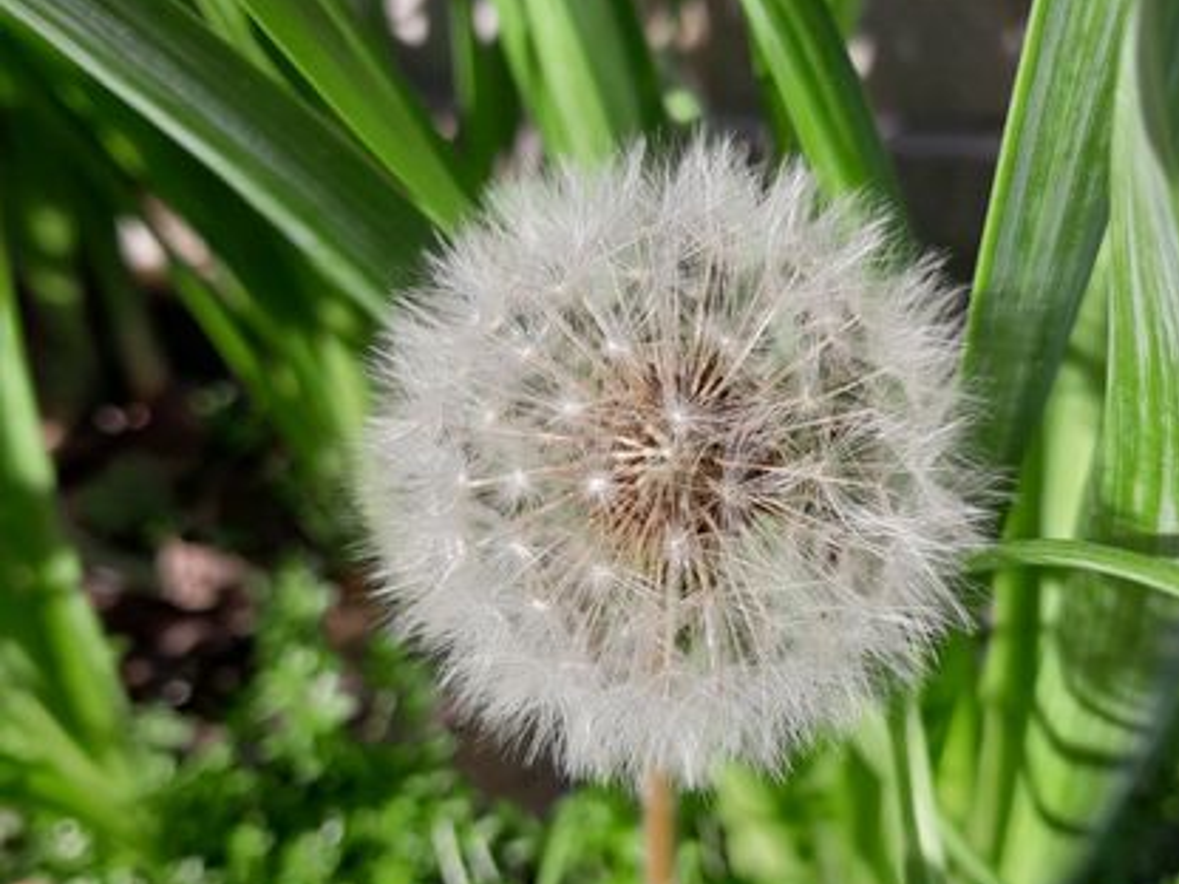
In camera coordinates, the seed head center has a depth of 7.2 inches.
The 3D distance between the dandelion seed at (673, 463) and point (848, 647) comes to 0.8 inches.
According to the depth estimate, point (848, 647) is 7.3 inches from the camera.
